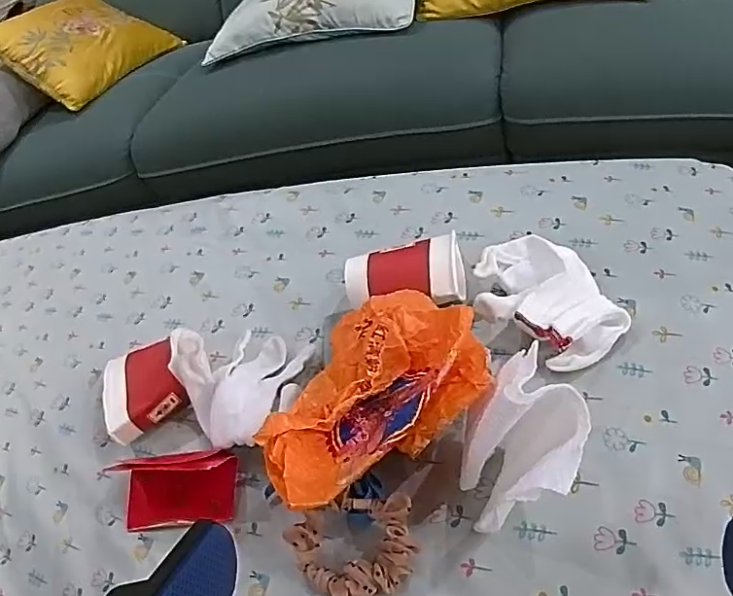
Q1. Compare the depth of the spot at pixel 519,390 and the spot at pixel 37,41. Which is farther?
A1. The spot at pixel 37,41

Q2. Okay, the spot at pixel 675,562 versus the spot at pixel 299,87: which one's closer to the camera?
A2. The spot at pixel 675,562

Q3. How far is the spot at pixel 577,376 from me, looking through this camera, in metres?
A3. Around 0.377 m

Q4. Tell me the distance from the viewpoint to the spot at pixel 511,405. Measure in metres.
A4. Around 0.279 m

